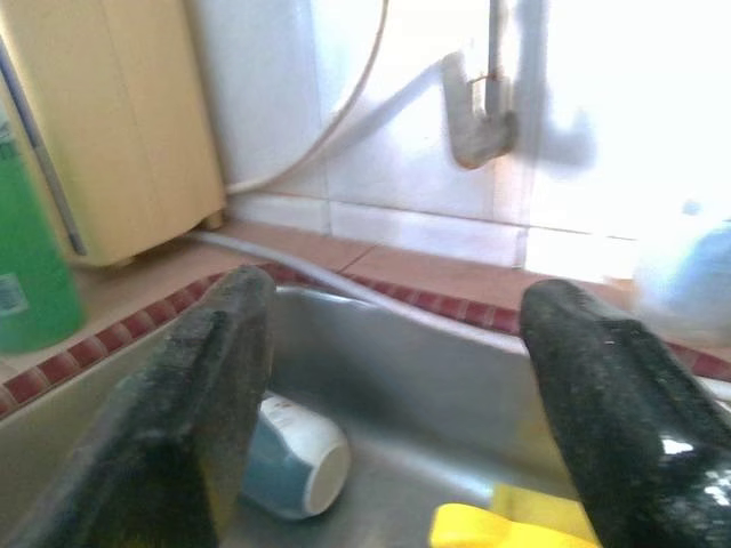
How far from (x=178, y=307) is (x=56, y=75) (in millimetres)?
186

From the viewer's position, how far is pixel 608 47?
11.18 inches

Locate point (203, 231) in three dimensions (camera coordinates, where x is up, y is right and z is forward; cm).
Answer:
(3.9, -16.5, 47.1)

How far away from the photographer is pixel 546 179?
1.096 ft

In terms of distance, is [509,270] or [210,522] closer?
[210,522]

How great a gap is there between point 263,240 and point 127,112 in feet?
0.52

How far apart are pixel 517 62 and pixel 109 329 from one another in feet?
1.13

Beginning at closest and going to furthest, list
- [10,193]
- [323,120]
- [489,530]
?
[489,530] → [10,193] → [323,120]

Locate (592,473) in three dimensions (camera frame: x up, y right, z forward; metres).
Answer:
(-0.031, 0.034, 0.069)

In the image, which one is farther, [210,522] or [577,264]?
[577,264]

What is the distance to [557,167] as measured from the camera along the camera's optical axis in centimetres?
32.7

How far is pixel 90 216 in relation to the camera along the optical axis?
355mm

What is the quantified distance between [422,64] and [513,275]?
17.7cm

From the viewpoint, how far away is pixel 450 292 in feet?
1.14

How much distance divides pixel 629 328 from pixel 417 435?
0.33 metres

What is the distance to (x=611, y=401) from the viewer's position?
6.4cm

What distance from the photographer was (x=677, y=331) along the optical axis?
26.8 cm

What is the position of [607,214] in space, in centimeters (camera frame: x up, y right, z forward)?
(3.9, 17.0, 32.3)

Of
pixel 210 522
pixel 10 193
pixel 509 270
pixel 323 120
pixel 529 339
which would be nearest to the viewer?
pixel 210 522

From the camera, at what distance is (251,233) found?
47.3 centimetres

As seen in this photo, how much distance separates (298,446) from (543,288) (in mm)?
287

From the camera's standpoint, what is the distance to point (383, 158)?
0.40 meters

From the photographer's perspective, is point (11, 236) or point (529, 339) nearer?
point (529, 339)
